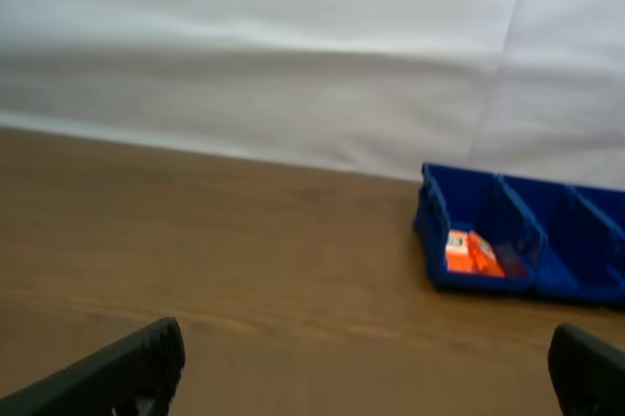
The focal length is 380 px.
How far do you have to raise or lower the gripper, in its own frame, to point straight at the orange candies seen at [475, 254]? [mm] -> 156 millimetres down
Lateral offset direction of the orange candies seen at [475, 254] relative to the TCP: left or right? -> Right
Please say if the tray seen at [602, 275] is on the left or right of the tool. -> Right
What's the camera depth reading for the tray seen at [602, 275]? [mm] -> 407 millimetres
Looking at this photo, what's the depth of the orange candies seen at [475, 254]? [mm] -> 409 millimetres
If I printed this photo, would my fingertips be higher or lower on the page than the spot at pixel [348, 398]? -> Higher
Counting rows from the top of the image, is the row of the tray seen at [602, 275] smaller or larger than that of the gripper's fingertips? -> Smaller
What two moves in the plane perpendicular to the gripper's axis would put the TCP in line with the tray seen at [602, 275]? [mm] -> 245 millimetres right, then 175 millimetres down
